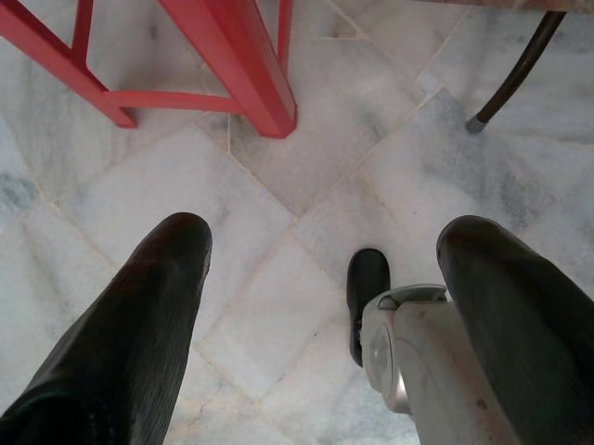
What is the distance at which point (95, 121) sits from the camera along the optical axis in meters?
0.683

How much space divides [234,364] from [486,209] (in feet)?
1.651

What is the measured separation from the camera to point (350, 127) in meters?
0.641

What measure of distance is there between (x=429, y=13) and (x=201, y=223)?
2.262ft

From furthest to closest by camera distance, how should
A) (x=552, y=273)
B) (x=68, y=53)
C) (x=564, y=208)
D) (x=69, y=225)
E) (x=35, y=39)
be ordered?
(x=69, y=225) → (x=564, y=208) → (x=68, y=53) → (x=35, y=39) → (x=552, y=273)

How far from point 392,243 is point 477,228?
0.549 meters

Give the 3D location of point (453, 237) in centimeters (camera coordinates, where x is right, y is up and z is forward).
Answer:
(4.1, -0.4, 9.6)

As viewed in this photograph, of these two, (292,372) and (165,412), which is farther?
(292,372)

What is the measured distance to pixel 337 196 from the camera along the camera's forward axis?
2.095 ft

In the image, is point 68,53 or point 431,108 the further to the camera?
point 431,108

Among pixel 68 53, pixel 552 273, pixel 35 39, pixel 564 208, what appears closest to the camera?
pixel 552 273

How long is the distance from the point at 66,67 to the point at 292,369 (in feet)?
1.860

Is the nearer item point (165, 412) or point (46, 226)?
point (165, 412)

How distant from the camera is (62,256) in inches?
26.82

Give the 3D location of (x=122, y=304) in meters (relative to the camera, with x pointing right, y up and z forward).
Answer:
(-0.029, -0.014, 0.064)

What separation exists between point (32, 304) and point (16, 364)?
0.377ft

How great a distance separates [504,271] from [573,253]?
0.674 metres

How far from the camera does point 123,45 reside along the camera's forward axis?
67.9 cm

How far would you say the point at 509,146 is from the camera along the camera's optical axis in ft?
2.027

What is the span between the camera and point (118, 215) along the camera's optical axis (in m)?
0.673

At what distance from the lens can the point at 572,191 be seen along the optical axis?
23.89 inches

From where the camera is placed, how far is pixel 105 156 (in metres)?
0.679

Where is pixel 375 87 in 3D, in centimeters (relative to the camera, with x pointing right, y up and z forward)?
(14.0, 23.1, 64.0)
